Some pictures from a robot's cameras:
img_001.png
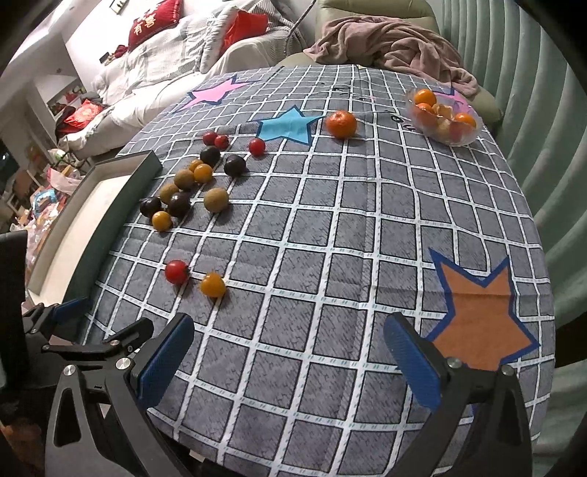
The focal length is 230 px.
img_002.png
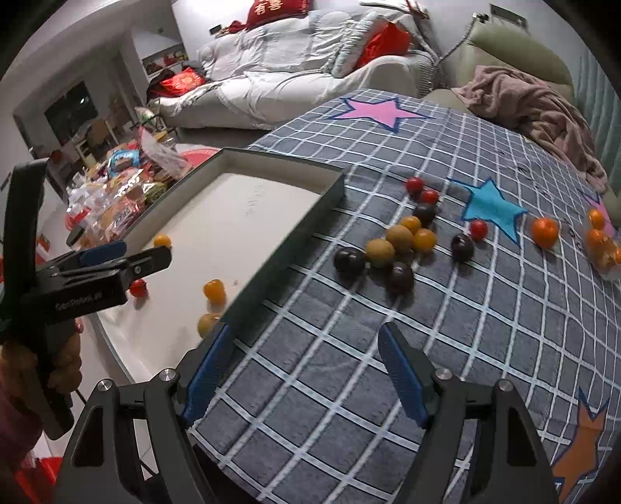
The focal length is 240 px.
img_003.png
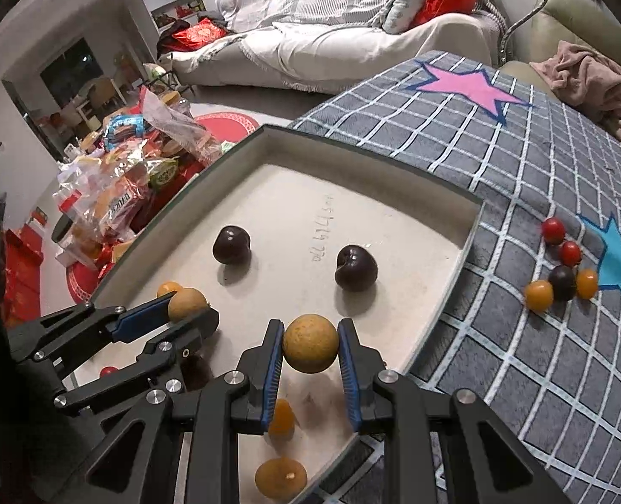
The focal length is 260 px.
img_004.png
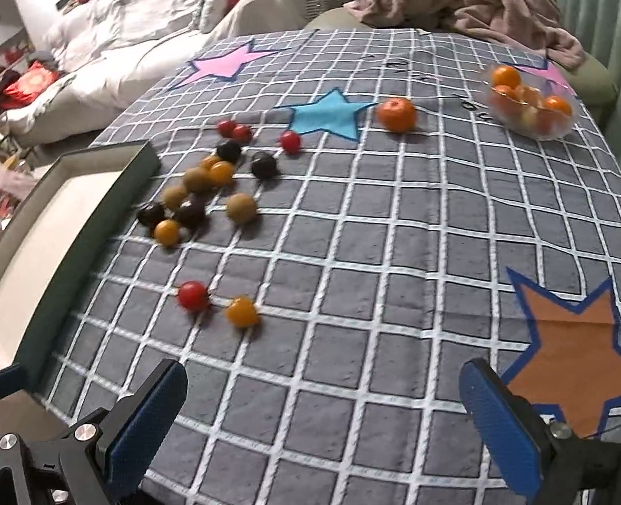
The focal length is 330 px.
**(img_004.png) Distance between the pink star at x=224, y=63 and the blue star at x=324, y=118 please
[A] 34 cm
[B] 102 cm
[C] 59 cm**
A

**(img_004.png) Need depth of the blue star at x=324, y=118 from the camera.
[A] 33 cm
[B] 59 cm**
A

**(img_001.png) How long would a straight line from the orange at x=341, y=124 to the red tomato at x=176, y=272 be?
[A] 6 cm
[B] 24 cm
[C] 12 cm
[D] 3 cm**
B

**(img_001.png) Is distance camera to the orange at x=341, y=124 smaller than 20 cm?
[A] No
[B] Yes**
A

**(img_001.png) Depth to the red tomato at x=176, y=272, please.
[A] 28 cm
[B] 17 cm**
B

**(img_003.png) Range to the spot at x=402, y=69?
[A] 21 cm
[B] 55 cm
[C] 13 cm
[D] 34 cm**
D

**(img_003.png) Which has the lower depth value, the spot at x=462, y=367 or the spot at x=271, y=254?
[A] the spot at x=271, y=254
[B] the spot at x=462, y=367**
B

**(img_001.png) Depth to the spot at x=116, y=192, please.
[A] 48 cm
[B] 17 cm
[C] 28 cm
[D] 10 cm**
C

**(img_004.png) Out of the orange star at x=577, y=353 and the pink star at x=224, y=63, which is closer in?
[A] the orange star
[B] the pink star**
A

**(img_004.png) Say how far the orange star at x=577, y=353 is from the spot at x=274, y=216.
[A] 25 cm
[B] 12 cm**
A

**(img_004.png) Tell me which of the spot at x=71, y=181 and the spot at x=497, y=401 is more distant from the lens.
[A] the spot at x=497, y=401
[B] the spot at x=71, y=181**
B

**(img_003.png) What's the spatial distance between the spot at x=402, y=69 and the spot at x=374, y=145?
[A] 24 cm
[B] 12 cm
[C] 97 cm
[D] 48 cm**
A

